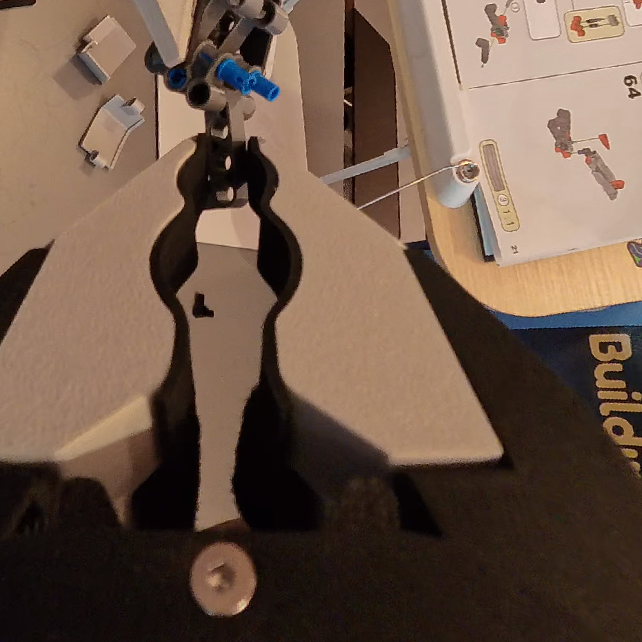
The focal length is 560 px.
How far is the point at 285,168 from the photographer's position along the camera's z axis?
4.42 inches

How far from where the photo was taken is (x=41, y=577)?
5.2 centimetres

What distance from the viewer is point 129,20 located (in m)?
0.315

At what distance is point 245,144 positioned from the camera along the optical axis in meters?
0.129

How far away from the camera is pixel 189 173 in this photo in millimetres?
109

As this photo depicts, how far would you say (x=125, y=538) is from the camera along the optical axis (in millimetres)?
56

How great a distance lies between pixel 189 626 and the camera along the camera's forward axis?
0.052m

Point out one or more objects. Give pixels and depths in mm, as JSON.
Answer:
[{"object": "pale wood-grain stand", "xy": [641, 278], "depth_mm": 321}]
